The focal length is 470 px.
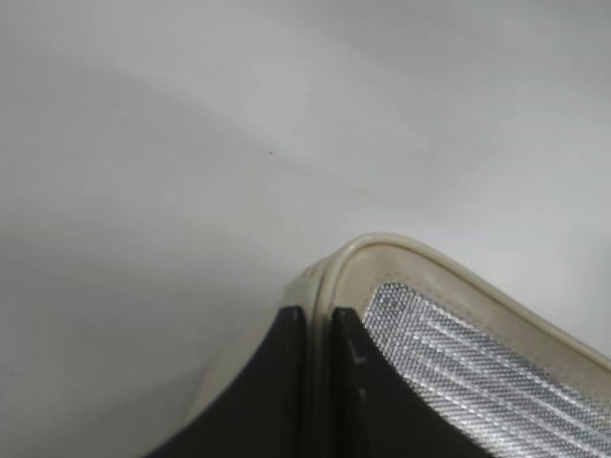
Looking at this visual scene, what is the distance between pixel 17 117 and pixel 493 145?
328mm

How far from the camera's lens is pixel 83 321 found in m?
0.23

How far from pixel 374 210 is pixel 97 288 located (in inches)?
6.84

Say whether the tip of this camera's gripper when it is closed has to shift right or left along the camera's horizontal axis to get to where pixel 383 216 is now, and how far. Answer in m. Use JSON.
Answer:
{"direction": "right", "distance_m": 0.049}

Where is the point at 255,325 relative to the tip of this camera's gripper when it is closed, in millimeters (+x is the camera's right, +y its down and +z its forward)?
(-30, 26, 138)

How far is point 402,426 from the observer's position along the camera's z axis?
0.229 feet

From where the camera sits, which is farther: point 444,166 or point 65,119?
point 444,166

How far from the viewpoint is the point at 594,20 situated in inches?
19.62

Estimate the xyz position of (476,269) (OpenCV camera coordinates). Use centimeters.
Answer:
(11.6, 3.8, 32.0)

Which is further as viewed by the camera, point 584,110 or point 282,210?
point 584,110

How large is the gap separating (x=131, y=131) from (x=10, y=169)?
0.218 ft

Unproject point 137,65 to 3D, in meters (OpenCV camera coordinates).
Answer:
(-0.107, -0.095, 0.303)

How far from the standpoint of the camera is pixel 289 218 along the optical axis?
29.2 centimetres

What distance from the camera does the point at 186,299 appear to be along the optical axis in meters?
0.25

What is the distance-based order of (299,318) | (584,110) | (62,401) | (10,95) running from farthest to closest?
(584,110)
(10,95)
(62,401)
(299,318)

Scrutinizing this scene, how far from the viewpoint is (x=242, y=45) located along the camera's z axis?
1.105 feet

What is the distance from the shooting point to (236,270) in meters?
0.27

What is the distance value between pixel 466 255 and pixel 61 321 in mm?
248

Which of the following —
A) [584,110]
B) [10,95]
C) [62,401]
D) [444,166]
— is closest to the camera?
[62,401]

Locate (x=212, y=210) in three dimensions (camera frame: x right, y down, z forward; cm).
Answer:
(-5.5, -0.2, 27.8)

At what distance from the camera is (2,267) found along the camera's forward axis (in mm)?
233

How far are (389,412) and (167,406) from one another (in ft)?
0.61

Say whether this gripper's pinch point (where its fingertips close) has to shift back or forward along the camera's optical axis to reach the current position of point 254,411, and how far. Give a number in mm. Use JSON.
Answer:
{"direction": "back", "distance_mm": 47}

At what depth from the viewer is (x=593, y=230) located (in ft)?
1.22

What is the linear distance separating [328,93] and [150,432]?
243 millimetres

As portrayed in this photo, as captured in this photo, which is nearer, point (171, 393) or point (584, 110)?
point (171, 393)

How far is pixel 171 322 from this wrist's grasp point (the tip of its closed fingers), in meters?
0.15
